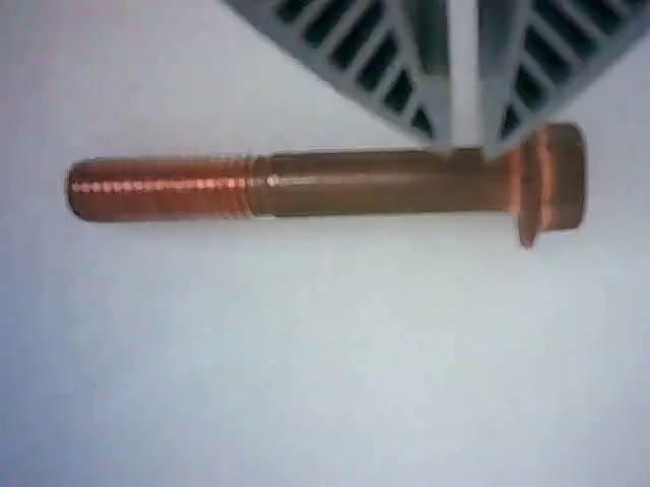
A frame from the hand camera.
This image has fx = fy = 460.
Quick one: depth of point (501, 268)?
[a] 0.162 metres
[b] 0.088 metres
[a]
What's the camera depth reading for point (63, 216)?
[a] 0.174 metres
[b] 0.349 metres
[a]
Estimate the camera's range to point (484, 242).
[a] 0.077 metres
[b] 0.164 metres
[b]
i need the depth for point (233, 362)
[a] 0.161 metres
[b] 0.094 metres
[a]
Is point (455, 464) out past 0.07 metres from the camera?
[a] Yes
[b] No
[a]
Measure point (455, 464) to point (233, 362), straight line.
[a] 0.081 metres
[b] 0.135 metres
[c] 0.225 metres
[a]
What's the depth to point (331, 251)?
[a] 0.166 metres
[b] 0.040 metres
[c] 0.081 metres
[a]
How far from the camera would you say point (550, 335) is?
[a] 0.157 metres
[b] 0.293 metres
[a]
